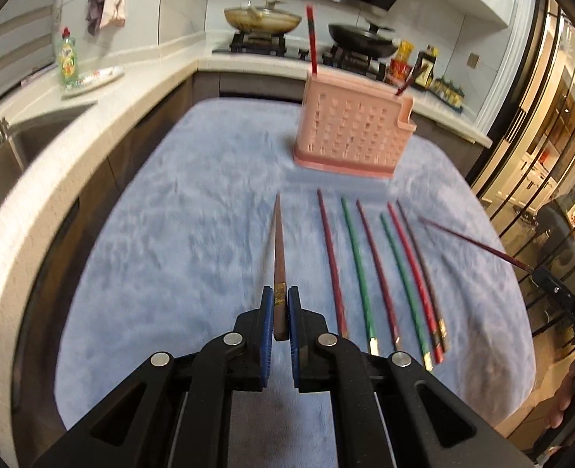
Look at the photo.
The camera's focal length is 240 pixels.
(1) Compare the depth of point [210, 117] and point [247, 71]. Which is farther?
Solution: Point [247, 71].
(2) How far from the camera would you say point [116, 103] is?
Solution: ~30.7 centimeters.
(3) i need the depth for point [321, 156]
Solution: ~35.5 centimeters.
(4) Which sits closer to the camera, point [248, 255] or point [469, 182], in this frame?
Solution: Point [248, 255].
